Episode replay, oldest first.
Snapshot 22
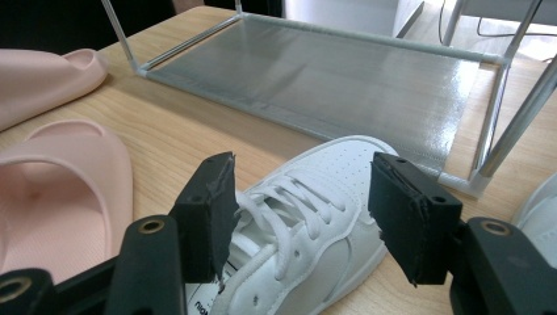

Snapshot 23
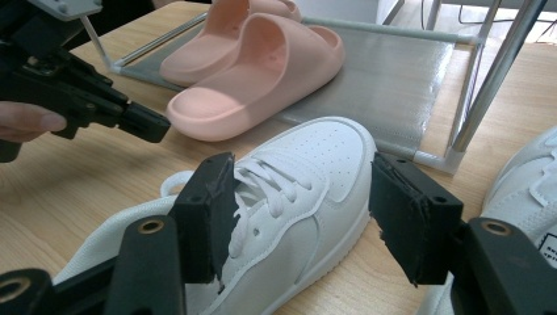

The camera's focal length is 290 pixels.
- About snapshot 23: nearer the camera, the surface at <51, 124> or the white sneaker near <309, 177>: The white sneaker near <309, 177>.
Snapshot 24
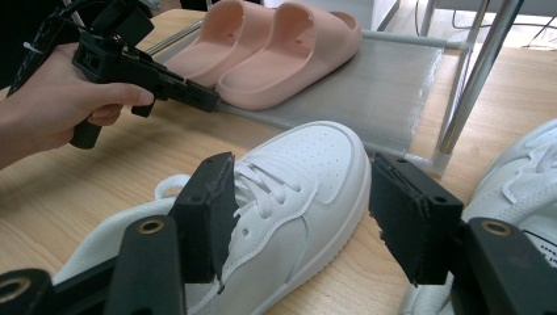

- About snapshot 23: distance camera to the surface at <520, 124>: 28.2cm.
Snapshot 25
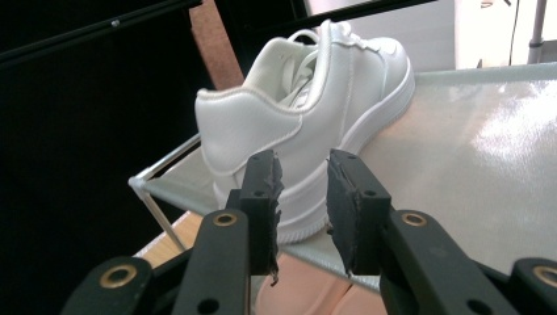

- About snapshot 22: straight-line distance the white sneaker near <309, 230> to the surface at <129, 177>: 21.6cm.
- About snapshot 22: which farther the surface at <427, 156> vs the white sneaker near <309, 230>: The surface at <427, 156>.
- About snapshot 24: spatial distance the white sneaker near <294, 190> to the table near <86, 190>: 23.4cm.
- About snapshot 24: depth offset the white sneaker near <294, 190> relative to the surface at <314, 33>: -18.3cm.
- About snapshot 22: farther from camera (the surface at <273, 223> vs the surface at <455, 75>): The surface at <455, 75>.
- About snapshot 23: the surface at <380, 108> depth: 31.4cm.
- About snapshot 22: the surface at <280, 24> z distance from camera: 54.2cm.
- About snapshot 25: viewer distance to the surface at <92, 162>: 108.8cm.
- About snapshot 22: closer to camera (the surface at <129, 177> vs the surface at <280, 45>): The surface at <129, 177>.
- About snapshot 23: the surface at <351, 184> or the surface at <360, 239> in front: The surface at <351, 184>.
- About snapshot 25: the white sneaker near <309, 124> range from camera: 15.7cm.
